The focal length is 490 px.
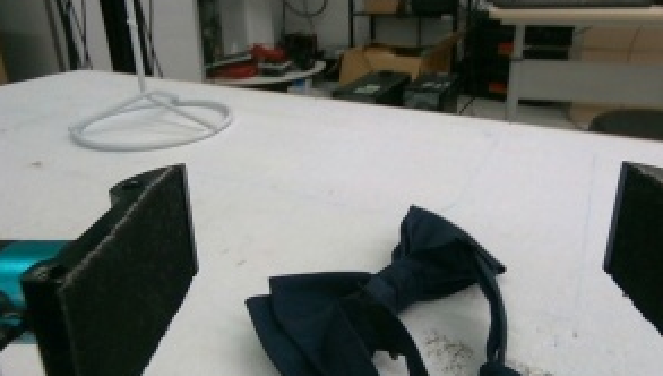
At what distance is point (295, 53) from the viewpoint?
11.540 ft

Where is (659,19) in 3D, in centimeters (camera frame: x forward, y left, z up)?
(118.6, -82.7, 42.5)

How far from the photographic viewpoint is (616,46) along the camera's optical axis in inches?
89.87

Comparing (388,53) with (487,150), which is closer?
(487,150)

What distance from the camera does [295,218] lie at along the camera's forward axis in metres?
0.282

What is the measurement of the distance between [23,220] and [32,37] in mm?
2382

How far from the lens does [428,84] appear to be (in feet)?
6.181

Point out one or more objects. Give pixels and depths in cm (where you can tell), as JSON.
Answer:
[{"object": "white mat", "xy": [345, 171], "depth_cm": 34.1}, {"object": "dark blue bow tie", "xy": [390, 325]}, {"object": "white wire stand", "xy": [150, 121]}]

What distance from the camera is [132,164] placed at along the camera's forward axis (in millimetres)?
364

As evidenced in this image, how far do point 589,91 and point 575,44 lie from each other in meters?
0.813

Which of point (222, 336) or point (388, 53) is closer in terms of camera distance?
point (222, 336)

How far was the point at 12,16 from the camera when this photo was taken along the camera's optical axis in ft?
7.384

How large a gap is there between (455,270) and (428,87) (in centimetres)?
173.7

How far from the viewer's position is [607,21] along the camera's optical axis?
123.2 cm

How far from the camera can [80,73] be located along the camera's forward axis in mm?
676

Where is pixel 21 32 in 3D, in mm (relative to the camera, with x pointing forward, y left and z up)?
(2263, 1419, 713)

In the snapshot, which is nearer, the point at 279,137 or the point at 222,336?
the point at 222,336

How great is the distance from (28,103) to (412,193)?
1.489 ft
